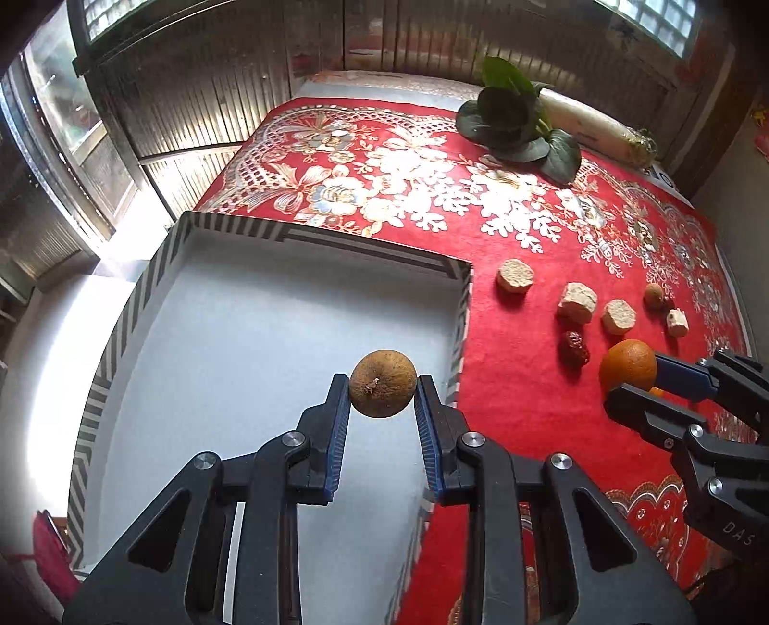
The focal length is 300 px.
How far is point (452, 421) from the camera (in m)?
0.089
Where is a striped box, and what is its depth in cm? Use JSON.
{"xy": [230, 225], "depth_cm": 19.7}
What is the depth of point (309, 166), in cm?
26.4
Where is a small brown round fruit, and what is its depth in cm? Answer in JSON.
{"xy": [383, 383], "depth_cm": 10.6}
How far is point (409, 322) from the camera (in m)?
0.194
